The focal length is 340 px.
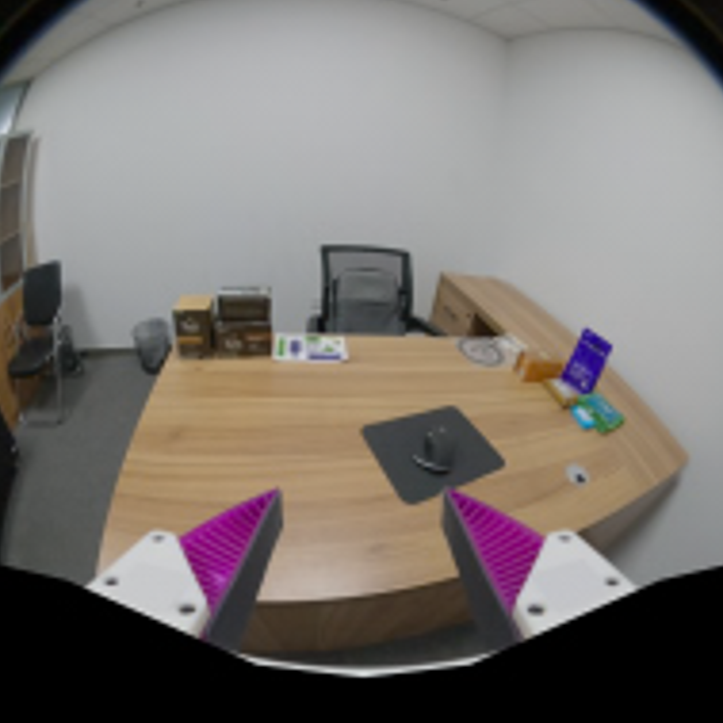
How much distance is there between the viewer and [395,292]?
142.1 cm

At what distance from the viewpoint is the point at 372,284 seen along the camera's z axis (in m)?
1.37

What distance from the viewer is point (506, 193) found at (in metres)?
1.81

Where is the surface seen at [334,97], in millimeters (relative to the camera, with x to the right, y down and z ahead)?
(-152, -1485, 1427)

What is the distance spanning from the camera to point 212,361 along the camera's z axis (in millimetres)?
811

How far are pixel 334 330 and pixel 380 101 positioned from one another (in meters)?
1.40

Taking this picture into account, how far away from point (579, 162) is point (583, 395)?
1.21m

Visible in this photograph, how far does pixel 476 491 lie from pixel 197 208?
1935 millimetres

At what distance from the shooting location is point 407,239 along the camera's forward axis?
197.8cm

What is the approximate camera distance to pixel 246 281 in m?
1.92

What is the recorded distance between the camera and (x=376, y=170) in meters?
1.72

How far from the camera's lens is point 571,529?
490 millimetres

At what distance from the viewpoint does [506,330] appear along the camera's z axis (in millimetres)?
1243

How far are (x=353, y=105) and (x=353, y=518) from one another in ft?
6.44

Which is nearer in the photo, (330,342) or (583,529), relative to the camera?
(583,529)

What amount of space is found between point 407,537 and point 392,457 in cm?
17.6

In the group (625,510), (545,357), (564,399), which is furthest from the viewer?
(545,357)

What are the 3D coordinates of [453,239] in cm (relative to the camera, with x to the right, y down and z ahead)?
(59.4, -80.1, 202.6)

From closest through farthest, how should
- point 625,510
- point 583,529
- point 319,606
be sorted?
point 319,606 < point 583,529 < point 625,510

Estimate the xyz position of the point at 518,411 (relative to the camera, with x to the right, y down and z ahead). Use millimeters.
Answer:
(409, 127, 801)

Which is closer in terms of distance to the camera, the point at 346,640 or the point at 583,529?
the point at 583,529

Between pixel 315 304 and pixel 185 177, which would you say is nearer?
pixel 185 177

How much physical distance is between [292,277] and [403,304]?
2.682ft
